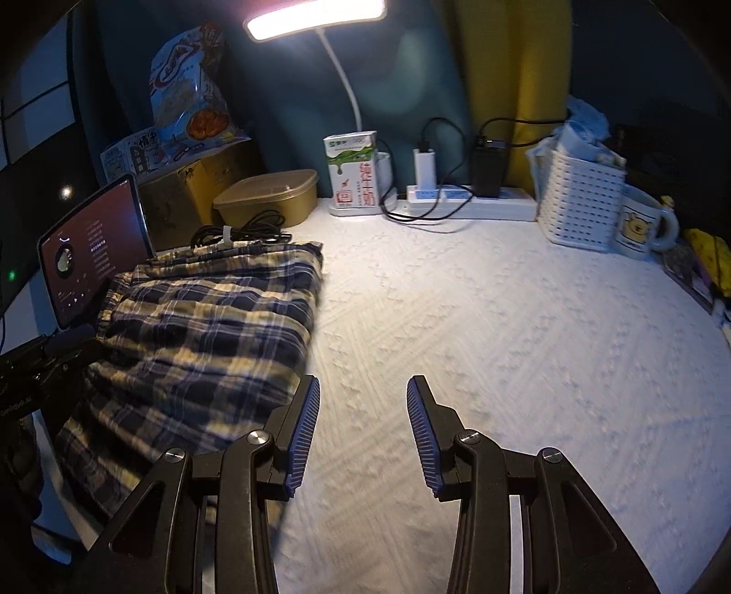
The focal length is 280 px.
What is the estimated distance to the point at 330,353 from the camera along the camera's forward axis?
0.718 feet

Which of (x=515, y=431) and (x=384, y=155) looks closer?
(x=515, y=431)

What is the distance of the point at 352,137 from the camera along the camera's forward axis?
31.3 centimetres

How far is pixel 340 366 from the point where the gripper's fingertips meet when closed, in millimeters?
82

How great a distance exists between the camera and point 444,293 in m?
0.251

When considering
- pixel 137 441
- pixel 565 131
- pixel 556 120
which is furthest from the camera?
pixel 556 120

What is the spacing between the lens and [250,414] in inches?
6.11

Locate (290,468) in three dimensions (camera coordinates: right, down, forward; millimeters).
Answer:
(-21, 45, 71)

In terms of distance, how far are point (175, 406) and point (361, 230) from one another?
294 mm

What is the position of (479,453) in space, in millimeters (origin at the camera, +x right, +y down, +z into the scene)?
(33, 40, 69)

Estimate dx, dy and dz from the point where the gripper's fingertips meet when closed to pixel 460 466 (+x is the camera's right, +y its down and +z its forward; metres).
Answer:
(0.027, 0.008, -0.060)

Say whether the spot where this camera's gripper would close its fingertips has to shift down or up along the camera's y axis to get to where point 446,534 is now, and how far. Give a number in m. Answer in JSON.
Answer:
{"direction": "down", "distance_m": 0.087}

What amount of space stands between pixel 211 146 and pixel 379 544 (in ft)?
1.783

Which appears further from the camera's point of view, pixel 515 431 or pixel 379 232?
pixel 379 232

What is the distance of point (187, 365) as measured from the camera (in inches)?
6.56

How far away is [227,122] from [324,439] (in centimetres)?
48.5

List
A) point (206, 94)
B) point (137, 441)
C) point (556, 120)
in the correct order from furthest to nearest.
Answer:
point (206, 94)
point (556, 120)
point (137, 441)

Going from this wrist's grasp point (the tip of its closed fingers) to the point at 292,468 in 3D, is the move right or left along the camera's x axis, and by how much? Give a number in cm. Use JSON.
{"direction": "left", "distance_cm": 2.2}

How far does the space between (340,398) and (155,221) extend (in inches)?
17.20

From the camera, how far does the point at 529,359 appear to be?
0.609ft

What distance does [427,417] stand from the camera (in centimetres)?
8.9

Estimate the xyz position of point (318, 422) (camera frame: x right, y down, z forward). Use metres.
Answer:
(-0.031, 0.075, 0.180)

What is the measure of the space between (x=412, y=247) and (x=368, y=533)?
279 millimetres

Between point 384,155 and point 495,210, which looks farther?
point 384,155

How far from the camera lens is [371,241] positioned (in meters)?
0.332

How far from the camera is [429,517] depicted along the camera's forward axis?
0.127m

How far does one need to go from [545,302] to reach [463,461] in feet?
0.699
